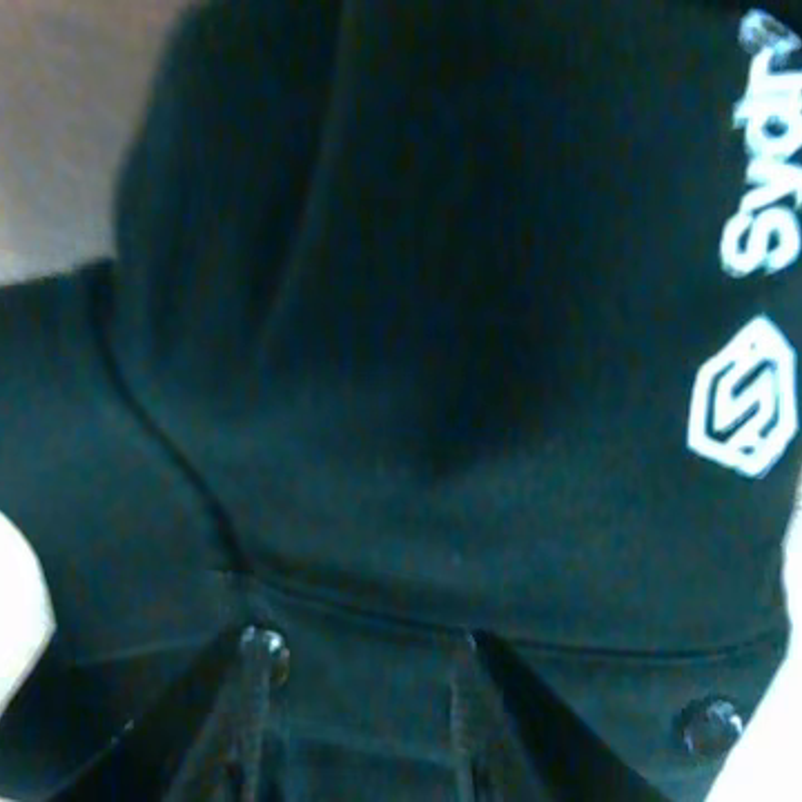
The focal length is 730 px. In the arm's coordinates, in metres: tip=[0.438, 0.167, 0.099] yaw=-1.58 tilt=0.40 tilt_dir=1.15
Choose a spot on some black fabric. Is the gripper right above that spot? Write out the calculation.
Black fabric: at (313, 424)
Spot straight below the gripper: (479, 467)
Offset right in the image ≈ -0.040 m
Offset up in the image ≈ 0.007 m
Image right, in the arm's axes = (cos(yaw), sin(yaw)) = (cos(-1.58), sin(-1.58)) = (-0.009, -1.000)
Image up, in the arm's axes = (-sin(yaw), cos(yaw)) = (1.000, -0.009)
Move = offset right * image right + offset up * image up = -0.040 * (-0.009, -1.000) + 0.007 * (1.000, -0.009) = (0.007, 0.040) m
Target = tip + move = (0.438, 0.167) + (0.007, 0.040) = (0.445, 0.207) m
Length of the move = sqrt(0.007^2 + 0.040^2) = 0.041 m
Lined up (within 0.02 m)? 0.041 >= 0.02, so no
